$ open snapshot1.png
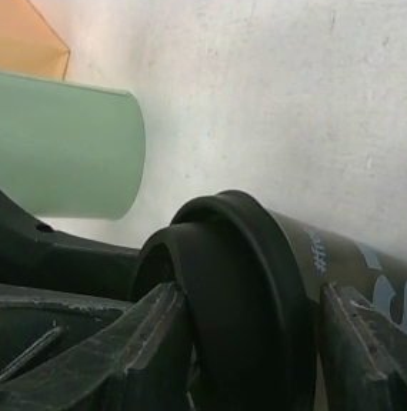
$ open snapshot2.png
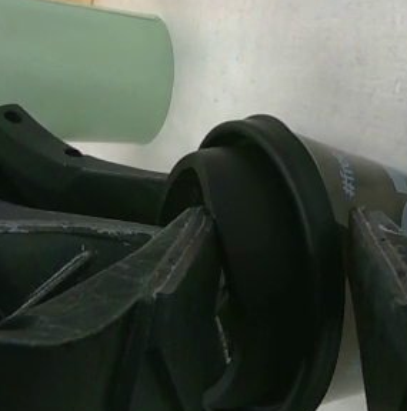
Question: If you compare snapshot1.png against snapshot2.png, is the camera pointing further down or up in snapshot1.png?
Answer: up

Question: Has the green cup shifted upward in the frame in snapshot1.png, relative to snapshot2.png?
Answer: no

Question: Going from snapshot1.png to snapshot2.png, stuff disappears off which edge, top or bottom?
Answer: top

